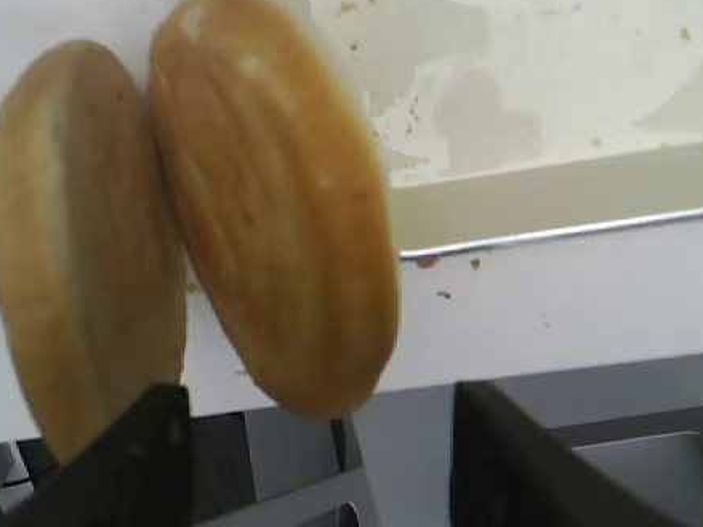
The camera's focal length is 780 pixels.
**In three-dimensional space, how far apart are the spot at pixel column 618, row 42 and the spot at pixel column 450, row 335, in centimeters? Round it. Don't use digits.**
Ten centimetres.

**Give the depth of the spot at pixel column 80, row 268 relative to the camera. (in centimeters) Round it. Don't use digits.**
Thirteen centimetres.

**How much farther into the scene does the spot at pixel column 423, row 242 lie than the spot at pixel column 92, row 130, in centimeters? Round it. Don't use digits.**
Six centimetres.

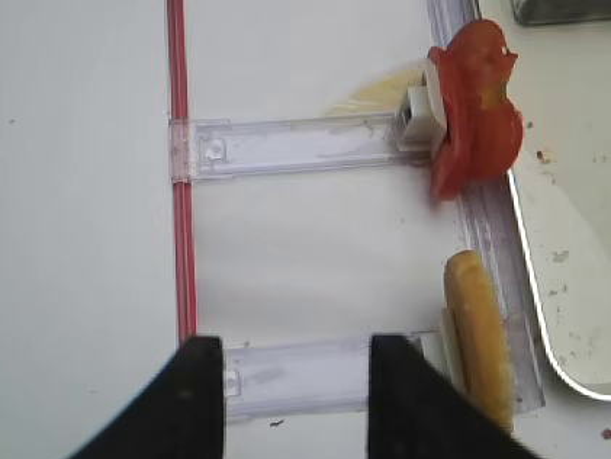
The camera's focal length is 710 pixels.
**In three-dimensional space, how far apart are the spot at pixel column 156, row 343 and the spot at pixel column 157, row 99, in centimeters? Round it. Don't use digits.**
Fifteen centimetres.

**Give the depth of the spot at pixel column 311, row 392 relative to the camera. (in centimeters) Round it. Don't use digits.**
Thirty-eight centimetres.

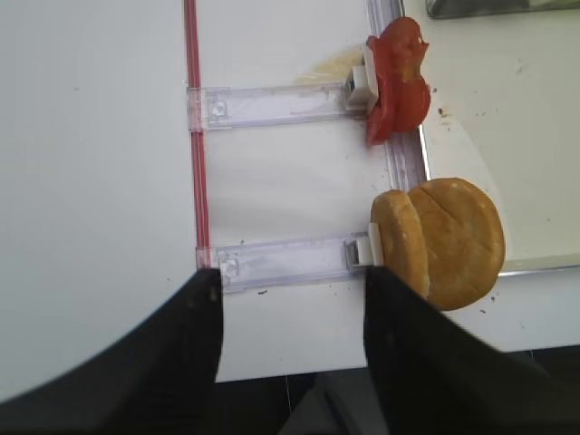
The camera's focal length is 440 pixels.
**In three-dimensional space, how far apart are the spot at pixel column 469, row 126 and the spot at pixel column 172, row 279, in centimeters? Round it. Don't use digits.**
Twenty-eight centimetres.

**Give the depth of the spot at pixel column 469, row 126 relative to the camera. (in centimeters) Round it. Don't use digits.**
Thirty-eight centimetres.

